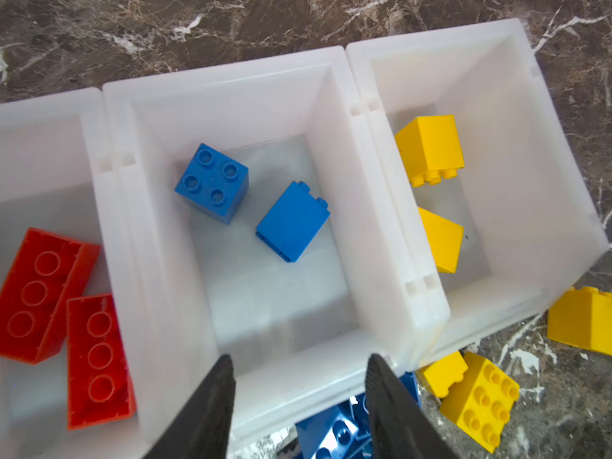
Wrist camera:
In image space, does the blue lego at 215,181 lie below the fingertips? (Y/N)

N.

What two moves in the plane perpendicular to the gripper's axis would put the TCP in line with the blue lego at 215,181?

Move the gripper 4.7 cm left and 3.0 cm up.

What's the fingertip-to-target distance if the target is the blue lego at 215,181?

I'd put it at 10.8 cm.

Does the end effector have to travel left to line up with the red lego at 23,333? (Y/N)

Y

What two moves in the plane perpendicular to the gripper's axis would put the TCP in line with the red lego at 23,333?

To center the red lego at 23,333 on the tool axis, the gripper moves 15.1 cm left and 3.7 cm down.

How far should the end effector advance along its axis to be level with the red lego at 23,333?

4.9 cm forward.

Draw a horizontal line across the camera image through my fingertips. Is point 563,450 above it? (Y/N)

N.

